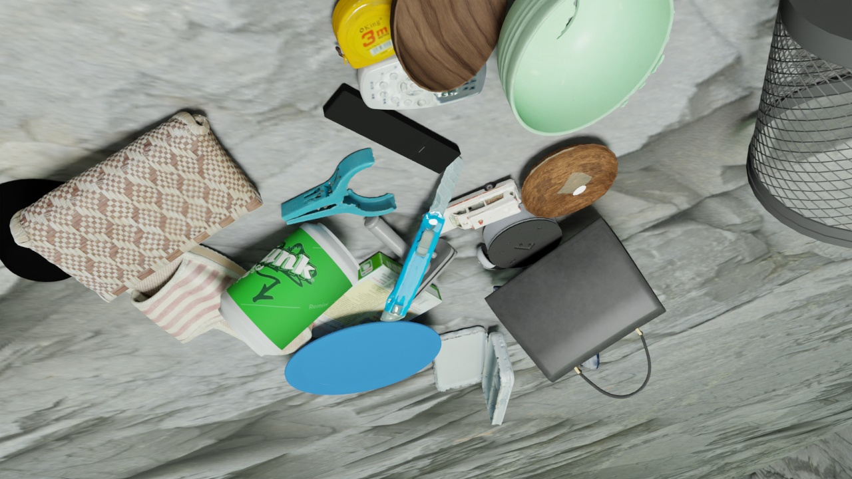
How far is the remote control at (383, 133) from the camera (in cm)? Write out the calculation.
Edge pixels: (330, 97), (450, 163)
Actual size across the line of sight ≈ 13.4 cm
Size in pixels = √((450 − 330)² + (163 − 97)²) = 137 px
Focal length ≈ 610 px
Depth = focal length × actual size / size in pixels = 610 × 13.4 / 137 = 59.7 cm
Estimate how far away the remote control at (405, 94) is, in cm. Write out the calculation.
Edge pixels: (358, 82), (484, 82)
Actual size across the line of sight ≈ 11.2 cm
Size in pixels = 484 − 358 = 126 px
Depth = focal length × actual size / size in pixels = 610 × 11.2 / 126 = 54.2 cm
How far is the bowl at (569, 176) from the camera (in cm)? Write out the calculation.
Edge pixels: (522, 202), (616, 158)
Actual size across the line of sight ≈ 11.9 cm
Size in pixels = √((616 − 522)² + (202 − 158)²) = 104 px
Depth = focal length × actual size / size in pixels = 610 × 11.9 / 104 = 69.8 cm
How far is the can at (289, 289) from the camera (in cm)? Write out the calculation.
Edge pixels: (338, 238), (239, 337)
Actual size across the line of sight ≈ 15.1 cm
Size in pixels = √((338 − 239)² + (337 − 238)²) = 140 px
Depth = focal length × actual size / size in pixels = 610 × 15.1 / 140 = 65.8 cm
